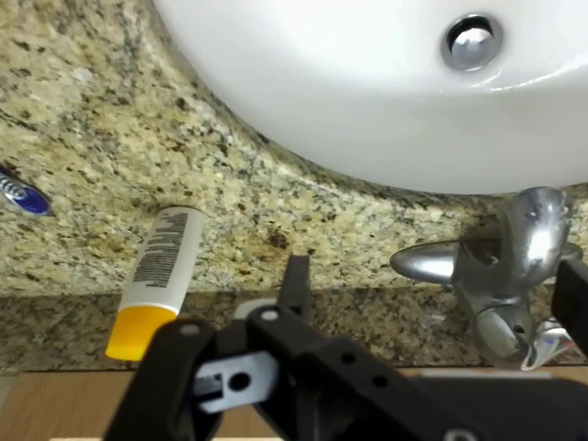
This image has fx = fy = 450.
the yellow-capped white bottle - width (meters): 0.04
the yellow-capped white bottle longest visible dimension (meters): 0.12
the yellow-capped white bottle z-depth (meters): 0.32
